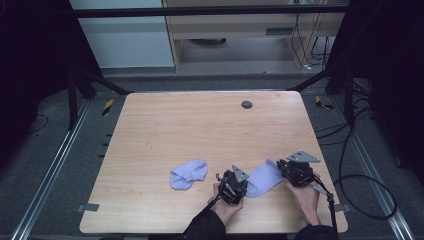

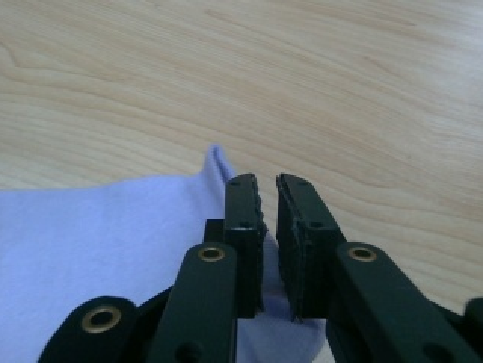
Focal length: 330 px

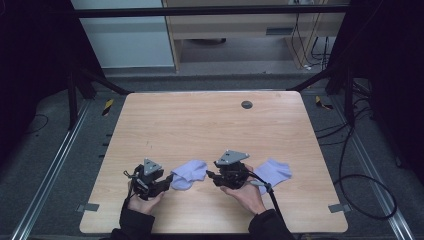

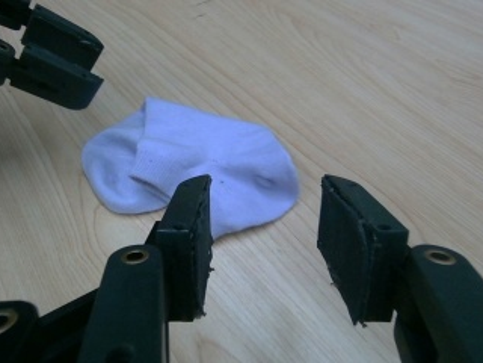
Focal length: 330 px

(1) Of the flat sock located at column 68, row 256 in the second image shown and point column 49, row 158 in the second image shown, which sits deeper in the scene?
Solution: Point column 49, row 158 in the second image shown
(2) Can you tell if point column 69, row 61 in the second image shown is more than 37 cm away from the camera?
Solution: No
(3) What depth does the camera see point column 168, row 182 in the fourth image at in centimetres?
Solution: Approximately 18.3 cm
